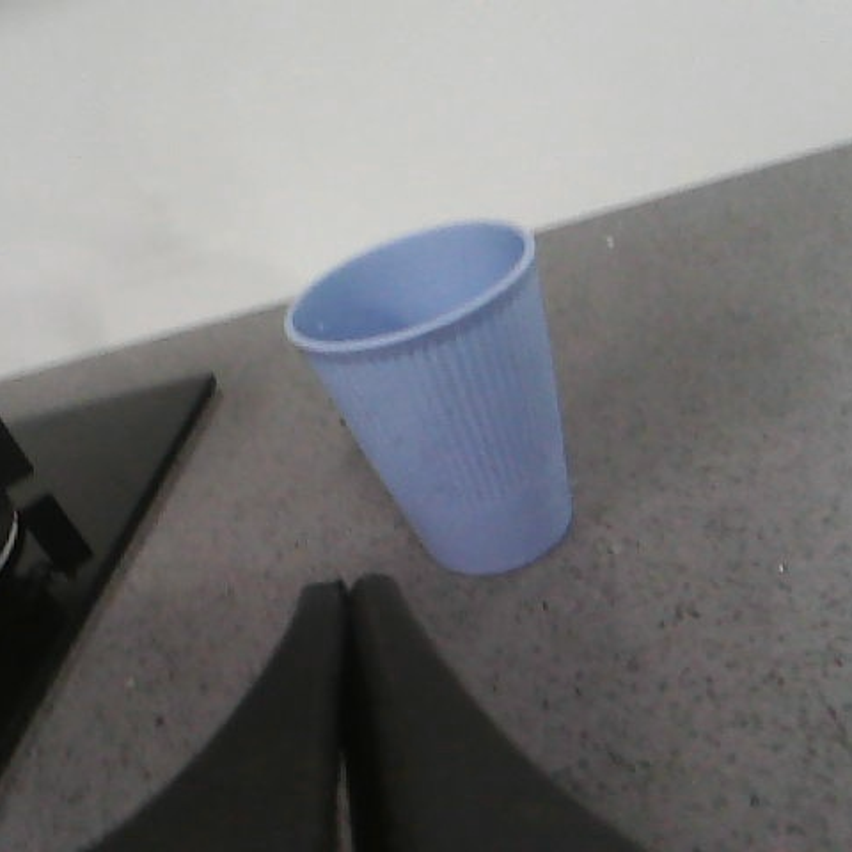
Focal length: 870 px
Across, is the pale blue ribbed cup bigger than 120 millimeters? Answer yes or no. No
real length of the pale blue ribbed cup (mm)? 117 millimeters
